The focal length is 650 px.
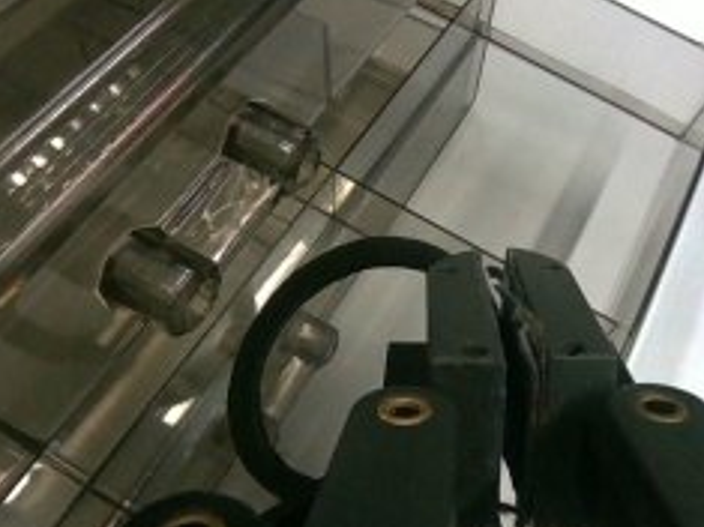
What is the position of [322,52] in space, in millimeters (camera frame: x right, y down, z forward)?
(-4, -34, 107)

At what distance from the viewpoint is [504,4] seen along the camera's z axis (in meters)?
0.166

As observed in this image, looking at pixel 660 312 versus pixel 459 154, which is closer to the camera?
pixel 660 312

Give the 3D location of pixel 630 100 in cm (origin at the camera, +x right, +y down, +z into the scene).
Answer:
(7.4, -4.4, 16.6)

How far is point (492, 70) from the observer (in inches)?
8.87

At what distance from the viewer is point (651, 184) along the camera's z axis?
0.202m

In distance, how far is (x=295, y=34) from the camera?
3.78 inches

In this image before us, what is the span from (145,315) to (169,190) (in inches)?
0.64

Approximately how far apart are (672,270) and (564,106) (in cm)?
6.9

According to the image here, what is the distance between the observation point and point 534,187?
0.201m

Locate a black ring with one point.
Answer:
(292, 330)

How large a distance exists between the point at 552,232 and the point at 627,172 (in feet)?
0.123

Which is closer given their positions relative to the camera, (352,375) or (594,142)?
(352,375)

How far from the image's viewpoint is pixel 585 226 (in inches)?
7.61

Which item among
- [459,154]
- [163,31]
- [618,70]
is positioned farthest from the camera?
[459,154]

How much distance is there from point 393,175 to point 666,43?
0.076m

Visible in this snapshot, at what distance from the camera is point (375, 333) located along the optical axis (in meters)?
0.176

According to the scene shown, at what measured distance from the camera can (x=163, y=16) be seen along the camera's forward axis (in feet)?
0.279
